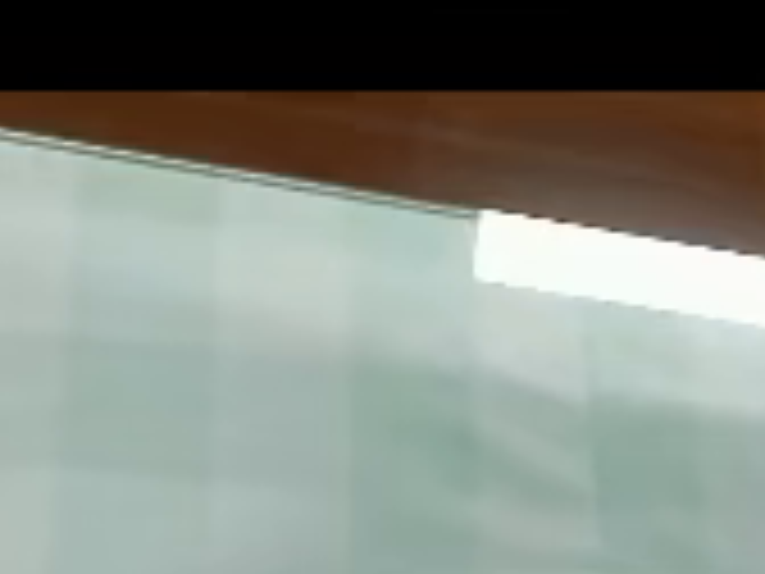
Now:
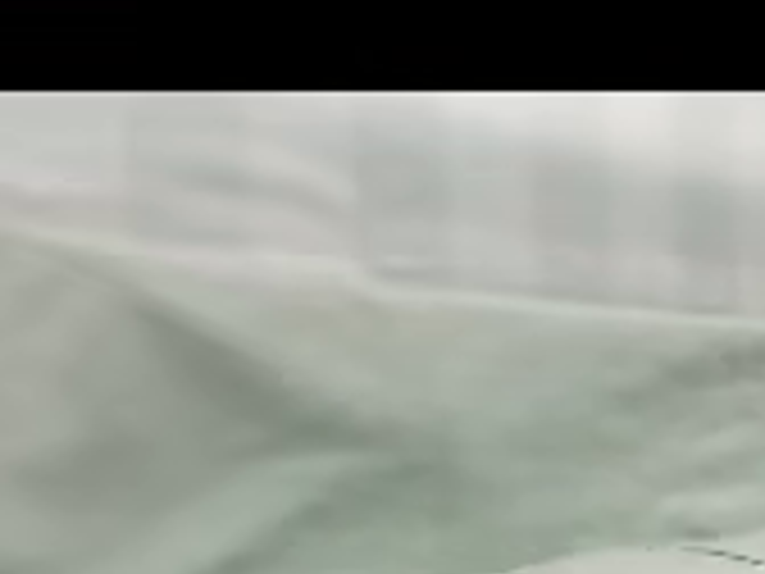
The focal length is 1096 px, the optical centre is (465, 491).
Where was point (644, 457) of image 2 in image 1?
out of view
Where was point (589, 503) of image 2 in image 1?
out of view
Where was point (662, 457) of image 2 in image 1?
out of view
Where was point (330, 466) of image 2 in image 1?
out of view
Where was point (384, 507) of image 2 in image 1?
out of view
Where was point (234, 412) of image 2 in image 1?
out of view
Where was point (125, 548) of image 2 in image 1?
out of view
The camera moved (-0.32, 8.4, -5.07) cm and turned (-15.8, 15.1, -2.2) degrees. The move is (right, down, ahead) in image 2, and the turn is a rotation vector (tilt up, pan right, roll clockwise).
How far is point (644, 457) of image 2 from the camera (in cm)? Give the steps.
In image 1: out of view, so can't triangulate
Depth by eye ≈ 43.6 cm
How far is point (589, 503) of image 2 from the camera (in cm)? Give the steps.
In image 1: out of view, so can't triangulate
Depth by eye ≈ 41.5 cm
